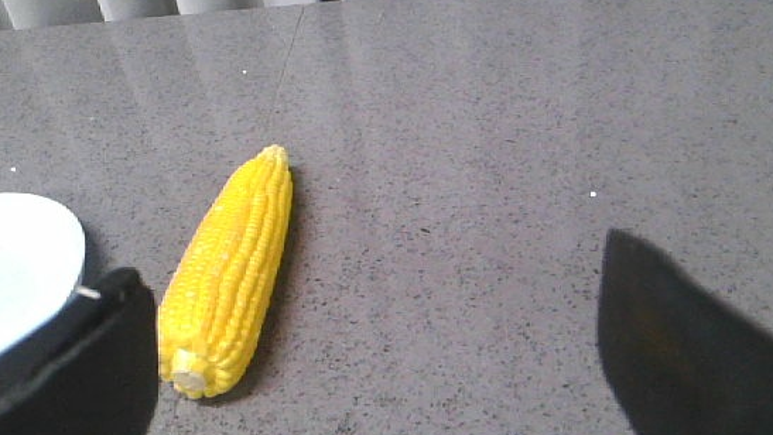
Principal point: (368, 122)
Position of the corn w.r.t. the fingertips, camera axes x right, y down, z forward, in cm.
[-7.7, 5.8, 21.2]

